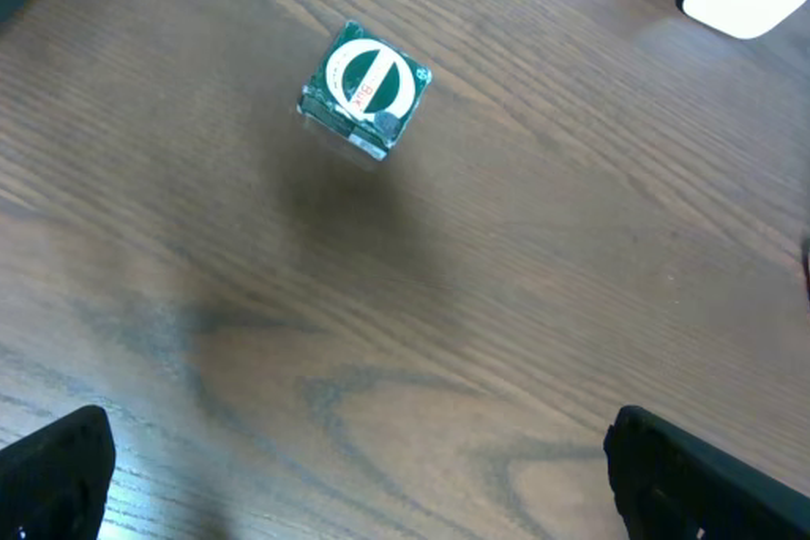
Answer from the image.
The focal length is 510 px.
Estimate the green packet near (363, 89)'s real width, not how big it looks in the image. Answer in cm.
Roughly 6.2 cm
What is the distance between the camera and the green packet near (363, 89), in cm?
Roughly 30.5 cm
